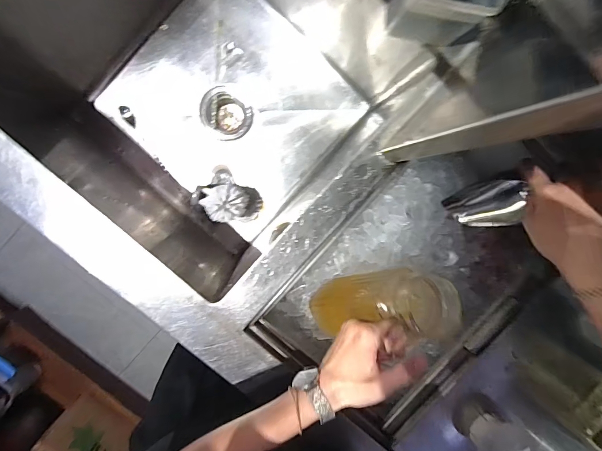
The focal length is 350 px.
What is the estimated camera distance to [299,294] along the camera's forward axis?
0.66 meters

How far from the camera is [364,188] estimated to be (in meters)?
0.48

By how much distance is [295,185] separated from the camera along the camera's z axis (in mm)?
762

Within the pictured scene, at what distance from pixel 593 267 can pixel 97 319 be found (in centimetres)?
148.3

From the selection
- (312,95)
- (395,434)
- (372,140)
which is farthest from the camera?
(312,95)

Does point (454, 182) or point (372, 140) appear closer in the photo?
point (372, 140)

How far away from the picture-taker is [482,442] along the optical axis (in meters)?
0.52

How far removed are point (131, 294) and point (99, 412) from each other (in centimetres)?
97.2

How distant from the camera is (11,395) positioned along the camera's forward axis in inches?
41.65

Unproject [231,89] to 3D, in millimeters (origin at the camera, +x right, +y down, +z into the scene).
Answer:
(-147, -286, 731)

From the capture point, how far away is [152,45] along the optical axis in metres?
0.71

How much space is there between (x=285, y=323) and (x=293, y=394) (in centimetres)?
28.3

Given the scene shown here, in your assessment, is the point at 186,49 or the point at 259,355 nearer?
the point at 259,355

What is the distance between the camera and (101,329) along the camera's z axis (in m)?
1.30

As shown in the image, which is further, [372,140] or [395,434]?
[395,434]

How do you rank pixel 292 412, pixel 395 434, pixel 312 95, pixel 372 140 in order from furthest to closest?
1. pixel 312 95
2. pixel 395 434
3. pixel 372 140
4. pixel 292 412

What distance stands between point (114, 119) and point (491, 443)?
0.88 m

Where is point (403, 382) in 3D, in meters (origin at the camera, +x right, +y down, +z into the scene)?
(0.094, 0.144, 0.319)

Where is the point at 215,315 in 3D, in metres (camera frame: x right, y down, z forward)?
(-0.117, 0.123, 0.474)

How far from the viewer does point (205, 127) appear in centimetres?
74.9

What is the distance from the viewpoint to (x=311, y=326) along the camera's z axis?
0.65 meters

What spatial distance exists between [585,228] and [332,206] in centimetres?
27.2

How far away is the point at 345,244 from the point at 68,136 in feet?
2.01
